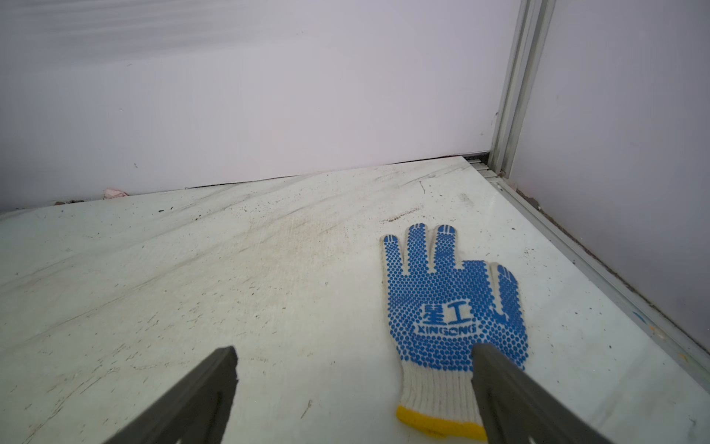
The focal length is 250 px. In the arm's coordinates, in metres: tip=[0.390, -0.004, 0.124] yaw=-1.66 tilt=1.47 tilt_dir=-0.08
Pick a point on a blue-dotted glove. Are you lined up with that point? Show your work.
Blue-dotted glove: at (454, 304)
Where the gripper would land if lowered straight down: below the picture
Gap right in the picture ≈ 0.082 m
Gap up in the picture ≈ 0.096 m
Picture right, in the arm's axes = (cos(yaw), sin(yaw)) = (cos(-1.66), sin(-1.66)) = (-0.089, -0.996)
Picture up, in the arm's axes = (-sin(yaw), cos(yaw)) = (0.996, -0.089)
Move = gap right · picture right + gap up · picture up = 0.082 · (-0.089, -0.996) + 0.096 · (0.996, -0.089) = (0.088, -0.090) m
New position = tip + move = (0.390, -0.004) + (0.088, -0.090) = (0.478, -0.094) m
Distance to move = √(0.088² + (-0.090)²) = 0.126 m
Lined up (within 0.02 m)? 0.126 ≥ 0.02, so no
